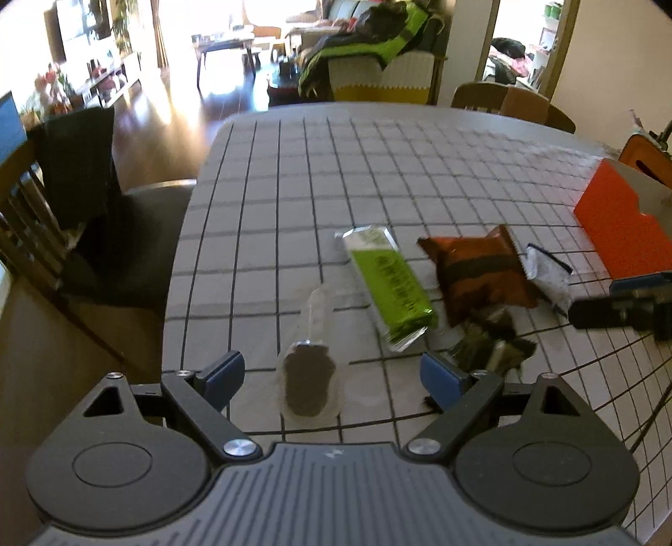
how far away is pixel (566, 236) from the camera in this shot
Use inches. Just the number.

13.4

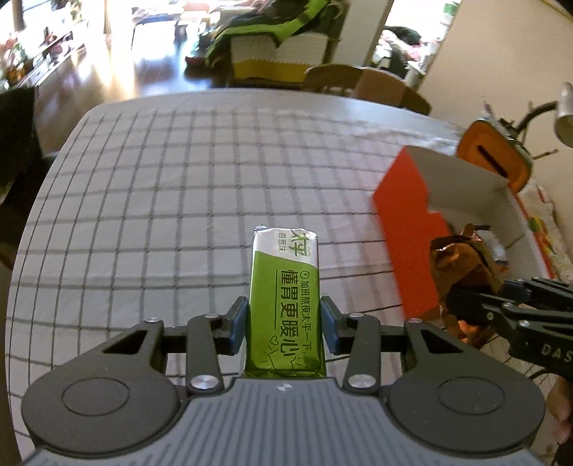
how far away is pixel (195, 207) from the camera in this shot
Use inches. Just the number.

13.0

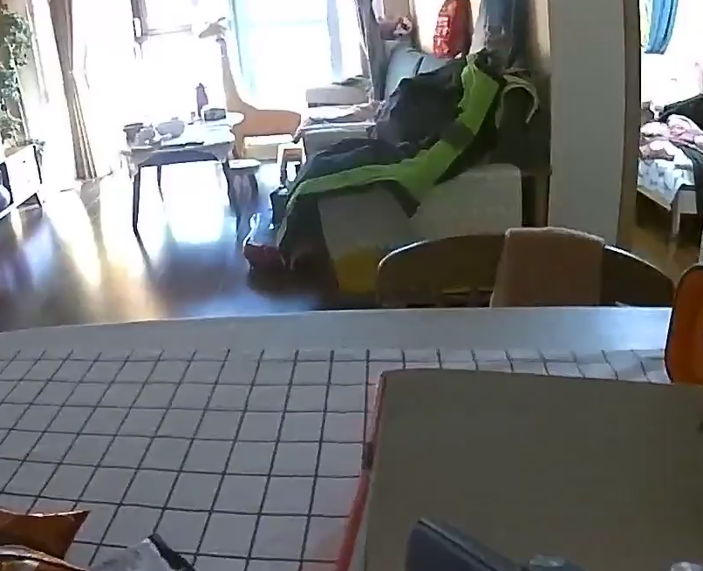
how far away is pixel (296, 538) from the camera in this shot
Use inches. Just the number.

17.7

